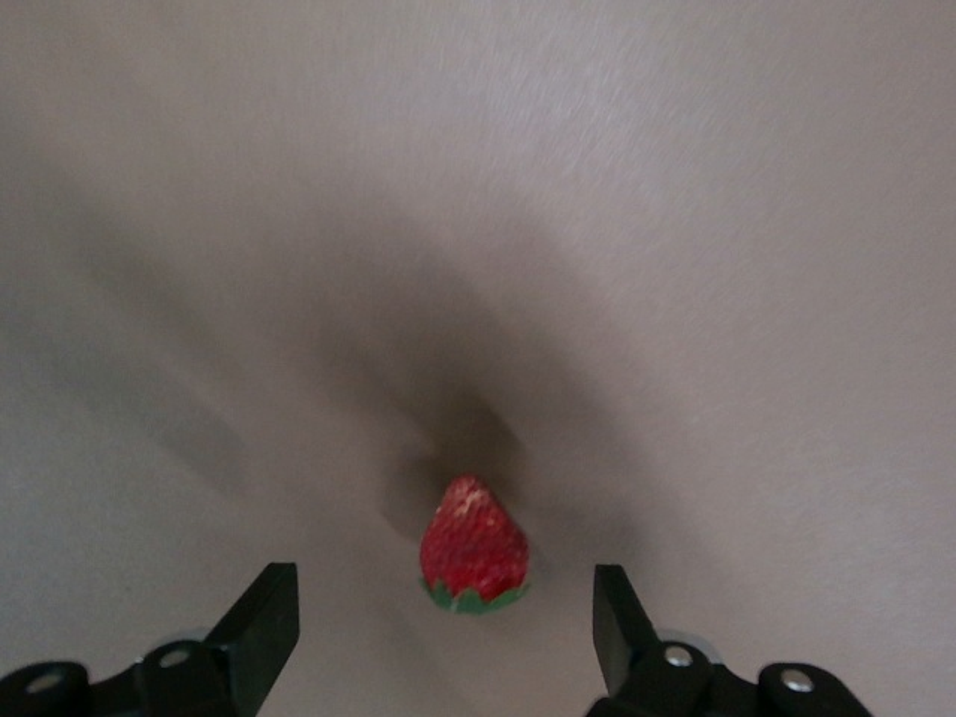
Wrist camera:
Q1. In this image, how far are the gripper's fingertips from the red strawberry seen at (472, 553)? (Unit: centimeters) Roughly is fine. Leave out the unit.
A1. 2

